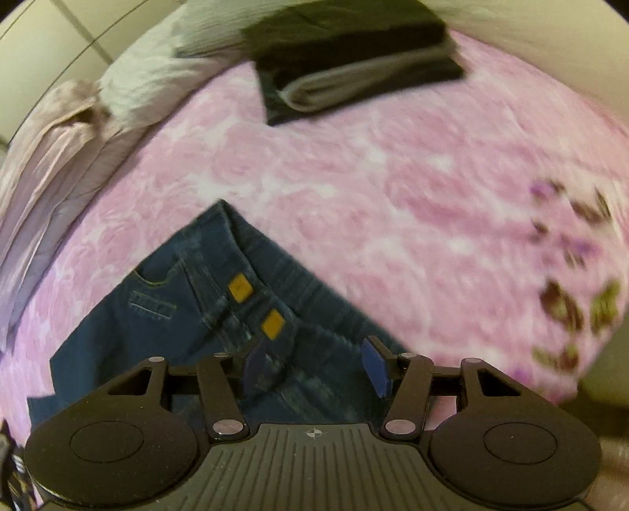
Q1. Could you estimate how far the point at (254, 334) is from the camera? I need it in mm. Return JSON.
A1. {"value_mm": 292}

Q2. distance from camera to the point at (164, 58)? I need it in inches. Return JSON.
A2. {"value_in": 18.9}

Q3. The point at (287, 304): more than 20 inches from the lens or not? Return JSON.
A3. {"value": false}

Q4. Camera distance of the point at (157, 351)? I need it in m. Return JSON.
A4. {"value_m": 0.330}

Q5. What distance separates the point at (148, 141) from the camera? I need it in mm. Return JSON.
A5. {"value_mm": 542}

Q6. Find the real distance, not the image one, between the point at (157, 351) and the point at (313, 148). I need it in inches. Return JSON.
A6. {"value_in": 13.6}

